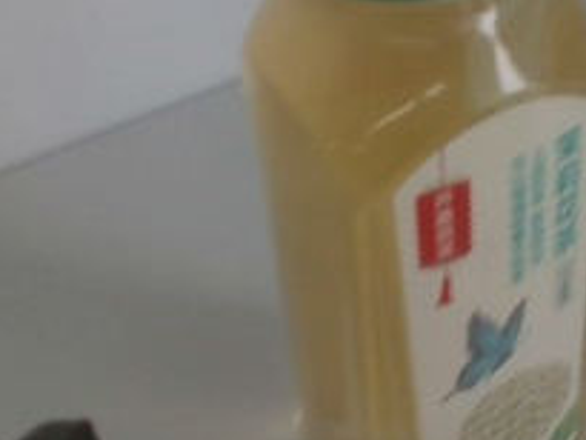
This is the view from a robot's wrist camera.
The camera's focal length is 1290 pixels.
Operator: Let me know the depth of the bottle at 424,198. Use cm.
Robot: 23.4 cm
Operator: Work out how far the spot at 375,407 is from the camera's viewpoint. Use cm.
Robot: 27.1 cm
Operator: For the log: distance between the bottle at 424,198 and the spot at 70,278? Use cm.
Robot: 20.0 cm
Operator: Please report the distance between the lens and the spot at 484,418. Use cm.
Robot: 27.9 cm
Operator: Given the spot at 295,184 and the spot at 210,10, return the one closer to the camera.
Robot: the spot at 295,184
